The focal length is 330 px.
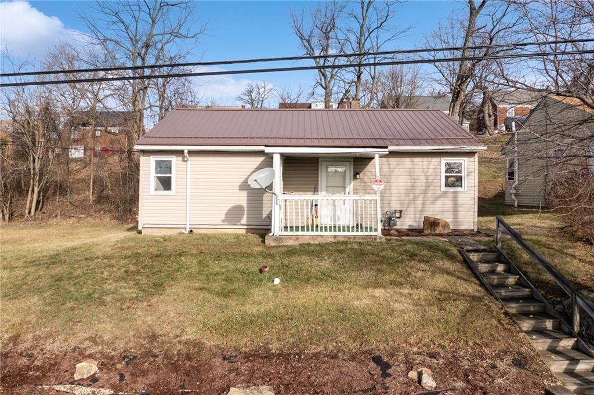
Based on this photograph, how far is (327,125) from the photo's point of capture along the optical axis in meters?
11.7

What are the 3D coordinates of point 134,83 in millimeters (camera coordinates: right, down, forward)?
(-9955, -6992, 20188)

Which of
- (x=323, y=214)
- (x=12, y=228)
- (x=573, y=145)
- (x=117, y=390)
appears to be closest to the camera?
(x=117, y=390)

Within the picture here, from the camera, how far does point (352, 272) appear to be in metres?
6.70

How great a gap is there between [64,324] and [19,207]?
17640 millimetres

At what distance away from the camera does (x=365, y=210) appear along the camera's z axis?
404 inches

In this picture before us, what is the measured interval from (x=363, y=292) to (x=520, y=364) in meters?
2.44

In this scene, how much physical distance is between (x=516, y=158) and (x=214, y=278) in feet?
19.9

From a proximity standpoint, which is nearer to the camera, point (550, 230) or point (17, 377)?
point (17, 377)

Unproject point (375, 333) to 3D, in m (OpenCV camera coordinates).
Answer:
(1.16, 2.02, 4.91)

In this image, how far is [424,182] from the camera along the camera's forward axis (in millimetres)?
10391

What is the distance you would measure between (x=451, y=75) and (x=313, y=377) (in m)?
9.63

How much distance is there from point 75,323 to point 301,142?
278 inches

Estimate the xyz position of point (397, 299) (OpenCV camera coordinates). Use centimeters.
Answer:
(175, 179, 578)

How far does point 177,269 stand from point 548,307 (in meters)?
6.83

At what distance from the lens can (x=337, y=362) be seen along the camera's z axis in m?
4.36

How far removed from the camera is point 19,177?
18.2 m

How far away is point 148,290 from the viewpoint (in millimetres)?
6129

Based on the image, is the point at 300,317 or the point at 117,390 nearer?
the point at 117,390

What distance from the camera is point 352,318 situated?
5258mm

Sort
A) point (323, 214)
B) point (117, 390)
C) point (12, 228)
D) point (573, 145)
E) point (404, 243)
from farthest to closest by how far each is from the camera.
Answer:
point (12, 228) > point (323, 214) > point (404, 243) > point (573, 145) > point (117, 390)

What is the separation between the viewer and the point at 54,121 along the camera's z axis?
62.0ft
